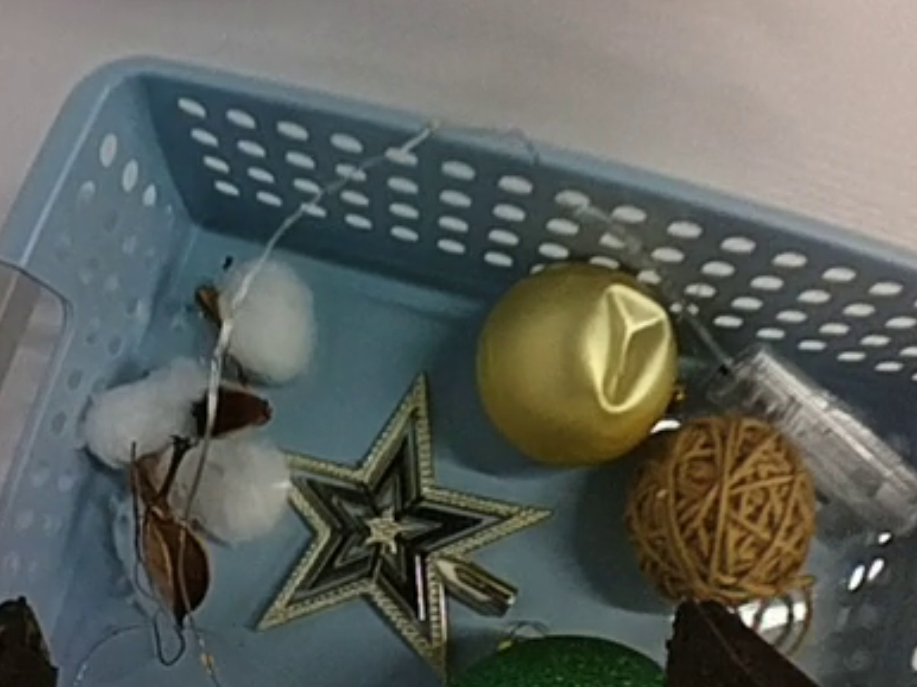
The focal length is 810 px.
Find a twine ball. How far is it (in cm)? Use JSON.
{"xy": [721, 509], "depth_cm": 18.5}
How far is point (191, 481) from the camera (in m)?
0.224
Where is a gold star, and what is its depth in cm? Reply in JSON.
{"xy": [393, 526], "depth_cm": 23.3}
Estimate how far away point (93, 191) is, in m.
0.212
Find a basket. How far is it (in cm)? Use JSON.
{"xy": [340, 146], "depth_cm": 20.9}
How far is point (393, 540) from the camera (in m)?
0.231
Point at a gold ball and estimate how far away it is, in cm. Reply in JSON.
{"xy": [576, 364], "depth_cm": 20.0}
